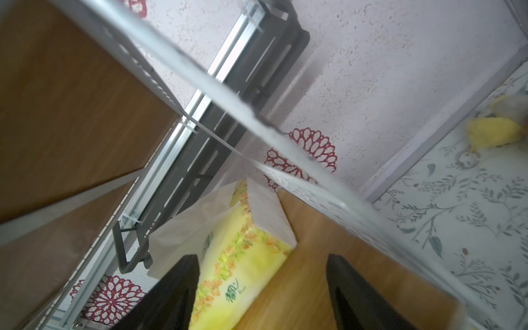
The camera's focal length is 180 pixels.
Prompt: hmm, the light yellow-green tissue box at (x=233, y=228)... left of my hand or right?
Response: Left.

Prompt: I need the approach-axis distance from the fingertips to the light yellow-green tissue box.
Response: 5.5 cm.

